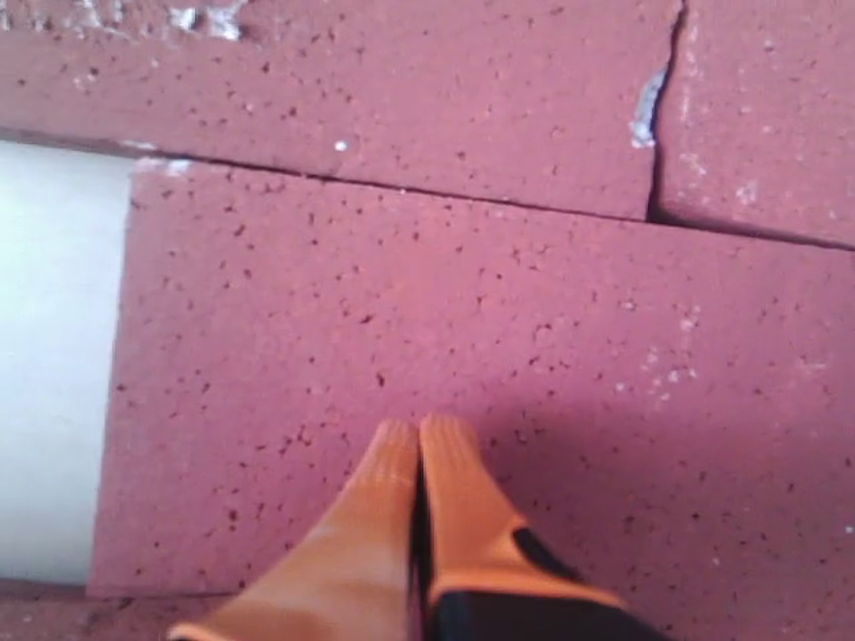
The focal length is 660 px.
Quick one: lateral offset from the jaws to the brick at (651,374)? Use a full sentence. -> In the left-right direction, the brick at (651,374) is displaced from the claw by 5.3 cm right.
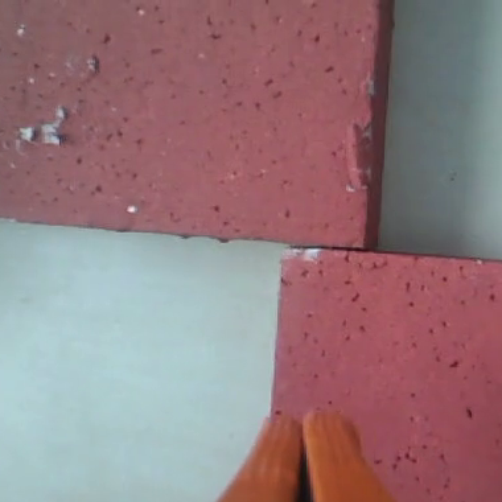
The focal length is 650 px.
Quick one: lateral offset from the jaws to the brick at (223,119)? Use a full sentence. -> In the left-right direction, the brick at (223,119) is displaced from the claw by 2.3 cm left.
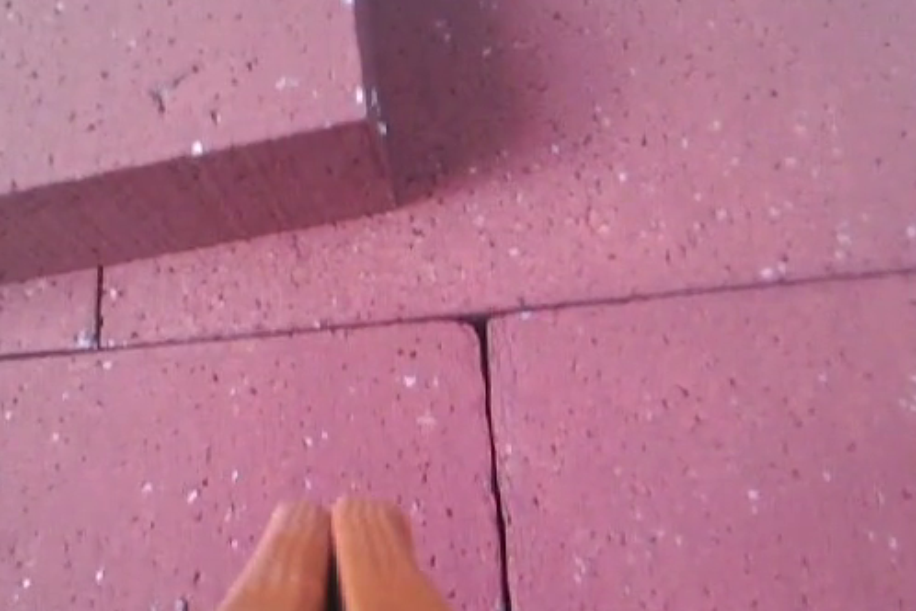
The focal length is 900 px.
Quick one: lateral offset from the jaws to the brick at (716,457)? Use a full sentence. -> In the left-right direction, the brick at (716,457) is displaced from the claw by 9.2 cm right.
